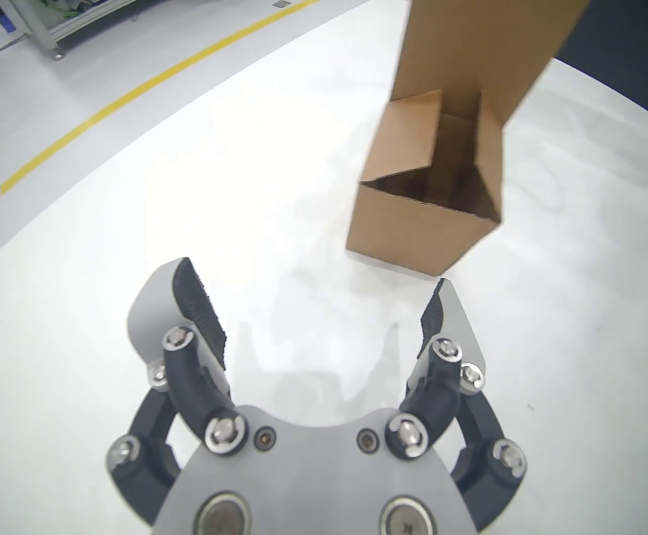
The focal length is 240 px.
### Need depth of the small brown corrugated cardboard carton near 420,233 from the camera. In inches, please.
6.3 inches

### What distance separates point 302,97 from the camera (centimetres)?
30.0 centimetres

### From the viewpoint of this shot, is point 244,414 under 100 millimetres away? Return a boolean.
true

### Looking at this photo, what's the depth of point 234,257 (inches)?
8.4 inches

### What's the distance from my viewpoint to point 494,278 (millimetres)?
197 millimetres

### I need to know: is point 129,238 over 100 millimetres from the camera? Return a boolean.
true

